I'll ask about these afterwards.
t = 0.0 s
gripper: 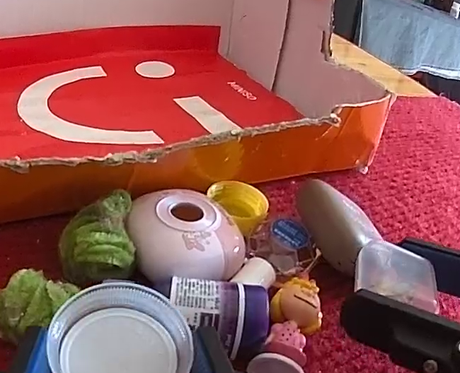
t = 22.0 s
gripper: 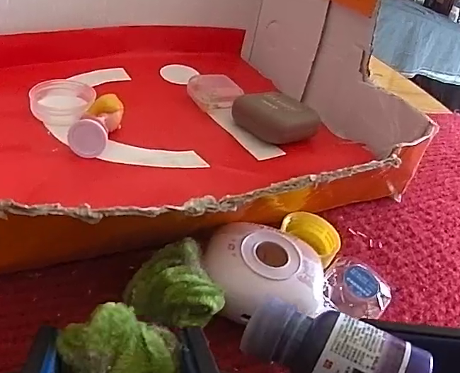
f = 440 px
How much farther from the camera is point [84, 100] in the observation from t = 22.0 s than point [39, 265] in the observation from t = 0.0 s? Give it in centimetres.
9.9
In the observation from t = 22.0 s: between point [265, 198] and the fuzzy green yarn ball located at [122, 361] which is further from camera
point [265, 198]
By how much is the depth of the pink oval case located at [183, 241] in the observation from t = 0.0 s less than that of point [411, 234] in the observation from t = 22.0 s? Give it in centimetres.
9.0
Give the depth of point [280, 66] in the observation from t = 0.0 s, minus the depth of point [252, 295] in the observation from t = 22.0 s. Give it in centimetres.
20.1
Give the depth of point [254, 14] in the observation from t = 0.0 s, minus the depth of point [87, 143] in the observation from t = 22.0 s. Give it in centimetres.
15.5
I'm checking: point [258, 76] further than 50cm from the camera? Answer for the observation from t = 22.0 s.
no
